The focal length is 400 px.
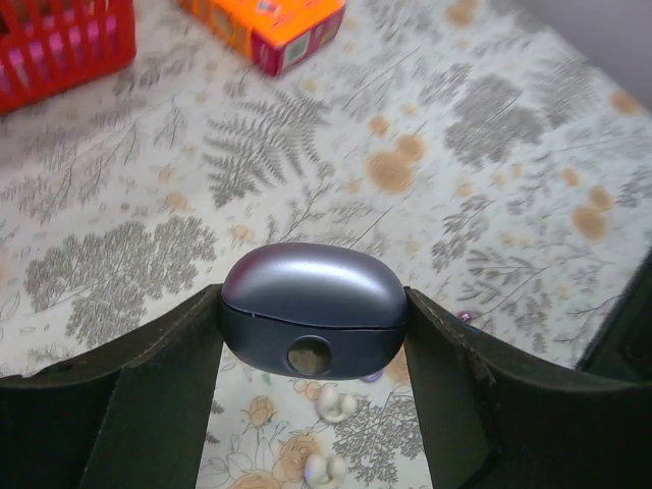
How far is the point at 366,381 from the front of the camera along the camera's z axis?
0.971 ft

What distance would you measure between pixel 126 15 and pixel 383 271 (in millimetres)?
319

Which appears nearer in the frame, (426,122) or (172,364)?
(172,364)

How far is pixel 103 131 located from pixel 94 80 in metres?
0.057

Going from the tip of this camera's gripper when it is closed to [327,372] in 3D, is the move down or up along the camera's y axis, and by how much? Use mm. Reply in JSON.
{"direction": "down", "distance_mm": 23}

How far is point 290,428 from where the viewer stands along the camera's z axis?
27.3cm

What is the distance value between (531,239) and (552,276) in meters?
0.039

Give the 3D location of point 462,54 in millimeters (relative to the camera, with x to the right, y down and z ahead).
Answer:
(173, -233, 477)

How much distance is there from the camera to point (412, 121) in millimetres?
414

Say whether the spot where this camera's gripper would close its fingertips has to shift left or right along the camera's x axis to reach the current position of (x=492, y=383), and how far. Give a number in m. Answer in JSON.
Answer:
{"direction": "right", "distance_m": 0.033}

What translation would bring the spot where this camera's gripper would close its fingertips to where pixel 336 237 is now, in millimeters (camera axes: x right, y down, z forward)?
(17, -27, 191)

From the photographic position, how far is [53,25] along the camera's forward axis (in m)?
0.283

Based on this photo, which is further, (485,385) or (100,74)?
(100,74)

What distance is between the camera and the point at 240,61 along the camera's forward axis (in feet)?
1.301

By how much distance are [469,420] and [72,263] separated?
0.292 m

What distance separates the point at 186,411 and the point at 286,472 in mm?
190

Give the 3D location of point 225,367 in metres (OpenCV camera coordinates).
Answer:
(-0.065, 0.084, 0.280)

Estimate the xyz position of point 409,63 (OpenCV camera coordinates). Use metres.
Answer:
(0.103, -0.209, 0.449)

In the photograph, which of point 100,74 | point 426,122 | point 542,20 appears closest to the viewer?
point 100,74

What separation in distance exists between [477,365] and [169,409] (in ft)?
0.227

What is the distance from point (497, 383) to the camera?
0.070 metres

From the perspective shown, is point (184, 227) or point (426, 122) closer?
point (184, 227)

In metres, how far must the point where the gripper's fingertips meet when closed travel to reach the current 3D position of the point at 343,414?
0.162

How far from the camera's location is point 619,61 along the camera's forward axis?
1.770 ft

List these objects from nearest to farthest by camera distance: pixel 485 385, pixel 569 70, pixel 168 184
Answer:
1. pixel 485 385
2. pixel 168 184
3. pixel 569 70

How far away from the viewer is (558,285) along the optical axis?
14.59 inches

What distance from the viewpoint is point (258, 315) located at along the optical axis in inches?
4.83
